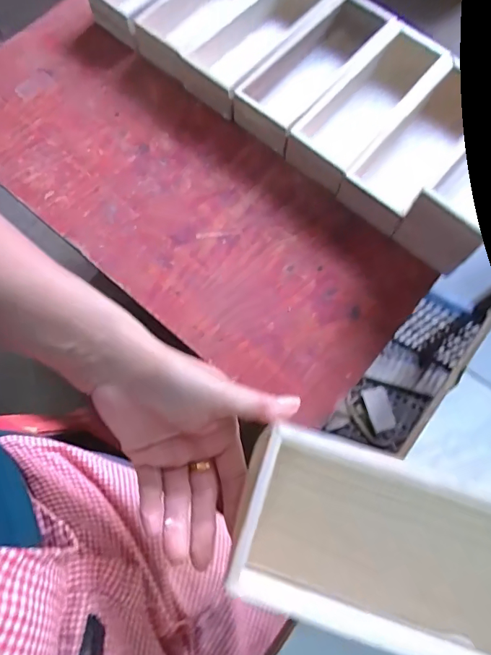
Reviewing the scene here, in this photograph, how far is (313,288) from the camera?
0.656 meters

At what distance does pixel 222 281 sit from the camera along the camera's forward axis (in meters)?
0.646

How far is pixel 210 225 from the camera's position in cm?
67.0

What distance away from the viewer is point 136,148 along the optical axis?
70.9 cm

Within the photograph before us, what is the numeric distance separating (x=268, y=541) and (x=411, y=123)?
0.649 m

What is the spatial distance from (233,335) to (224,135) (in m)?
0.345

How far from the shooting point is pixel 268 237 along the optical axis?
66.3cm

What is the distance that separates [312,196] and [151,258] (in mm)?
259

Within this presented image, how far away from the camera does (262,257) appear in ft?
2.151

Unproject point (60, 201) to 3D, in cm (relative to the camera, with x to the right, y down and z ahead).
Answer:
(-27.6, -18.8, 67.2)

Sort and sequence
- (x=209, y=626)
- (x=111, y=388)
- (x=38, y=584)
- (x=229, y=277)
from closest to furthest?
1. (x=38, y=584)
2. (x=111, y=388)
3. (x=209, y=626)
4. (x=229, y=277)

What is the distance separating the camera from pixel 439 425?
352 millimetres

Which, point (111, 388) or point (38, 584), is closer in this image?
point (38, 584)

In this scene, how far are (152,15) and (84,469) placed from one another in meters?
0.707

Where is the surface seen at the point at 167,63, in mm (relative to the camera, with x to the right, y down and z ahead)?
(-127, -432, 738)

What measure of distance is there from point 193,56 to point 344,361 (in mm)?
539

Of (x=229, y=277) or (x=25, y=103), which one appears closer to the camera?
(x=229, y=277)

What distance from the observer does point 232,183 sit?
69.7 centimetres

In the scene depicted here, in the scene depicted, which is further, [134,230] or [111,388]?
[134,230]

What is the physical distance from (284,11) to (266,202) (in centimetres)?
35.0

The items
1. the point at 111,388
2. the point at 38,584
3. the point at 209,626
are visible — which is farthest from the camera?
the point at 209,626

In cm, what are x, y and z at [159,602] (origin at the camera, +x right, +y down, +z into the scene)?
(-6.8, 21.8, 35.8)

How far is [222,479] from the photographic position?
0.329 meters
